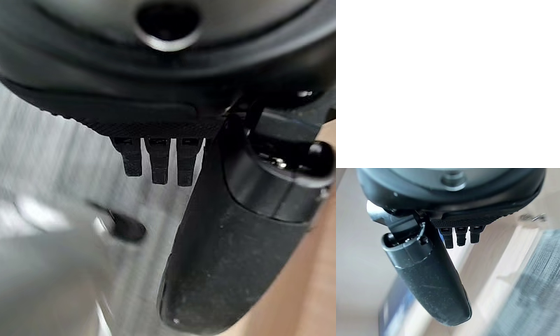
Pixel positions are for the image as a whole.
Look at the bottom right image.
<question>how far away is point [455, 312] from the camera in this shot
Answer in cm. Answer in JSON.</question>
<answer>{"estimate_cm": 8.1}</answer>
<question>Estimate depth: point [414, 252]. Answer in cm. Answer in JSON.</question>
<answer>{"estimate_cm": 5.7}</answer>
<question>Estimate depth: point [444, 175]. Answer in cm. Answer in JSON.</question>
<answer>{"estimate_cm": 4.4}</answer>
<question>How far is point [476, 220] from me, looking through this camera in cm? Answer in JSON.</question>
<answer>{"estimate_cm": 7.0}</answer>
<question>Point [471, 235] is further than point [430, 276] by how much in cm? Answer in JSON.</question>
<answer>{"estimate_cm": 9.0}</answer>
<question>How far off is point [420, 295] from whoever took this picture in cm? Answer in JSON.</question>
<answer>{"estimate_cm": 7.0}</answer>
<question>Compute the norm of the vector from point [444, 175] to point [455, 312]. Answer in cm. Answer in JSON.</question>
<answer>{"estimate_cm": 8.3}</answer>
